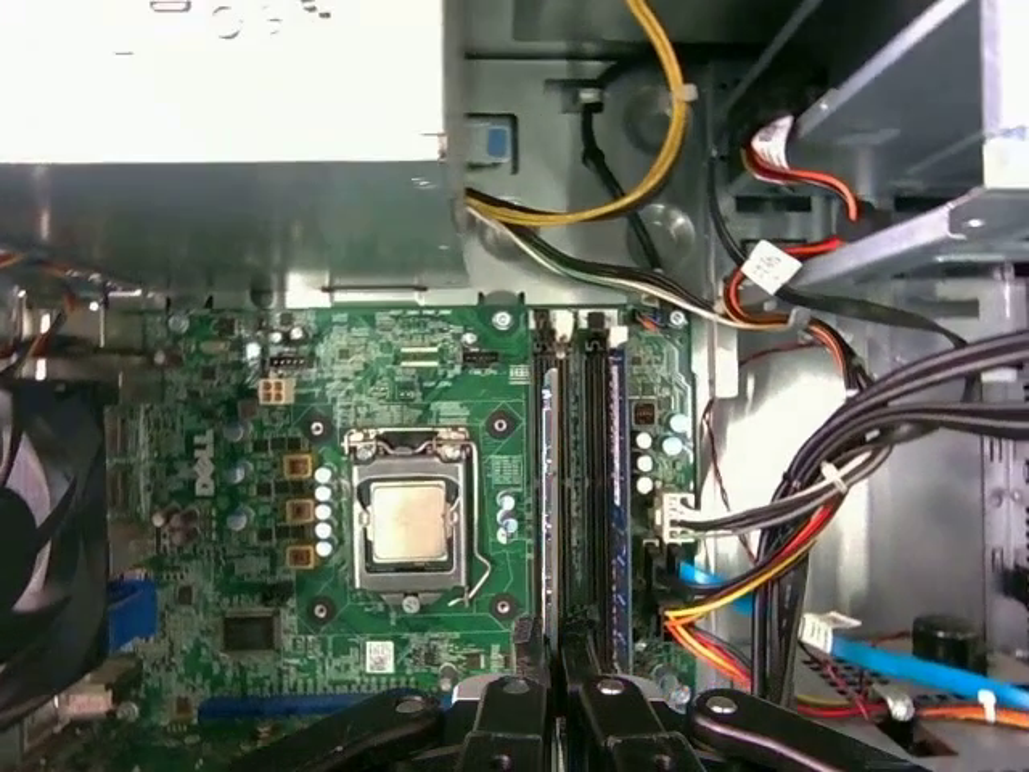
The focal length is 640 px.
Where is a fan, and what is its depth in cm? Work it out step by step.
Pixel: (52, 422)
Endpoints: (53, 383), (53, 693)
Size in the image = 693 - 383 = 310 px
Actual size ≈ 9.1 cm
Distance from the camera = focal length · actual size / size in the image = 640 · 9.1 / 310 = 18.8 cm
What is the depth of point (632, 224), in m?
0.27
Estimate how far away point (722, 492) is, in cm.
25.9
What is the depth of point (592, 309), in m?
0.27
